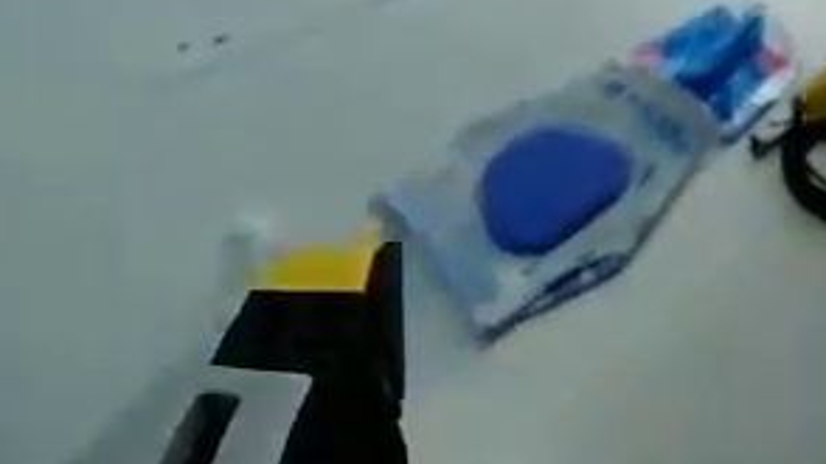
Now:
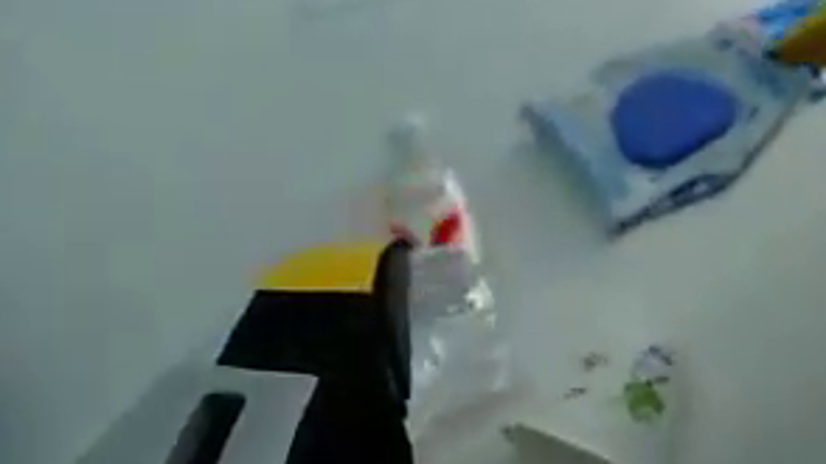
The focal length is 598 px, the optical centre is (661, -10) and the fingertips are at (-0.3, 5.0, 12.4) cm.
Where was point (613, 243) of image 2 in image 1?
[479, 360]
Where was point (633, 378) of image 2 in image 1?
out of view
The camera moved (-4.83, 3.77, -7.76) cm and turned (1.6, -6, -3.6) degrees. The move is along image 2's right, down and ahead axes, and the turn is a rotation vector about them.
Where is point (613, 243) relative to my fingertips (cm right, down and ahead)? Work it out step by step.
Same point in image 1: (479, 360)
Lens distortion: too large to triangulate
Estimated depth ≈ 34.9 cm
Right of the camera ≈ -3.0 cm
Down from the camera ≈ 15.7 cm
From the fingertips = (right, down, depth) - fingertips = (-3.0, 15.7, 34.9) - (-0.3, 5.0, 12.4) = (-2.7, 10.7, 22.5) cm
Between the fingers? no
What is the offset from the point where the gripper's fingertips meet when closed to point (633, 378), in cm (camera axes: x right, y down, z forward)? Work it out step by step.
Same point in image 1: out of view, so can't triangulate
Estimated depth ≈ 22.4 cm
Right of the camera ≈ -1.2 cm
Down from the camera ≈ 17.1 cm
From the fingertips = (right, down, depth) - fingertips = (-1.2, 17.1, 22.4) - (-0.3, 5.0, 12.4) = (-0.9, 12.1, 10.0) cm
Between the fingers? no
